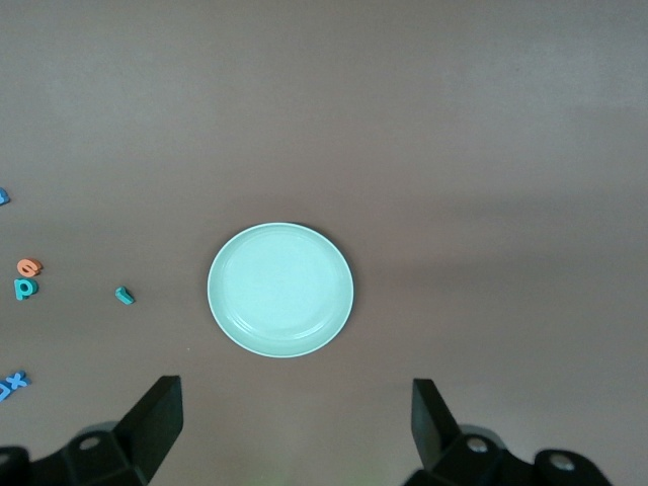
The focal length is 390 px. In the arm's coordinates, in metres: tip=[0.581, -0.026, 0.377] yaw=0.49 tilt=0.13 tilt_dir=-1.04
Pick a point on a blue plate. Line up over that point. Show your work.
Blue plate: pixel (279, 282)
Where the gripper would land: (313, 220)
Error right in the picture ≈ -0.050 m
Error up in the picture ≈ -0.089 m
Picture right, in the arm's axes = (cos(yaw), sin(yaw)) = (cos(0.49), sin(0.49)) = (0.882, 0.471)
Picture up, in the arm's axes = (-sin(yaw), cos(yaw)) = (-0.471, 0.882)
Move = error right × picture right + error up × picture up = -0.050 × (0.882, 0.471) + (-0.089) × (-0.471, 0.882) = (-0.002, -0.102) m
New position = tip + move = (0.581, -0.026) + (-0.002, -0.102) = (0.579, -0.128) m
Distance to move = √((-0.002)² + (-0.102)²) = 0.102 m
Lined up already (within 0.02 m)? 0.102 ≥ 0.02, so no
